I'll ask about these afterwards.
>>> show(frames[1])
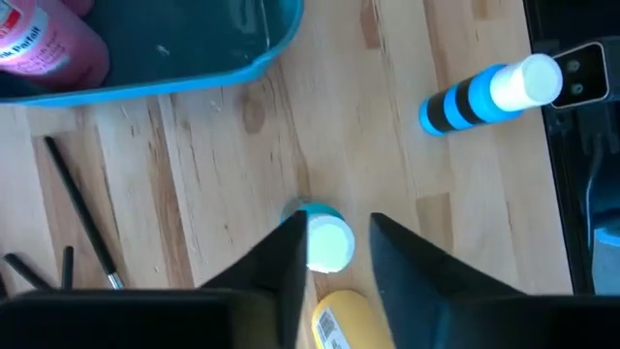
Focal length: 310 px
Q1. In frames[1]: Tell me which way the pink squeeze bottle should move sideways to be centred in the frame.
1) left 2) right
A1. 2) right

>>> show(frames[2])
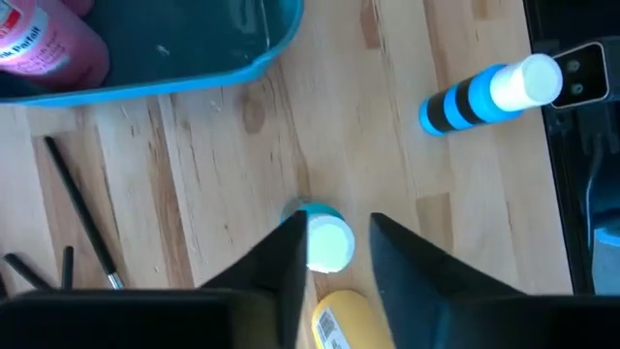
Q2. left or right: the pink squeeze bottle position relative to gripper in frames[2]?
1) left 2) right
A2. 1) left

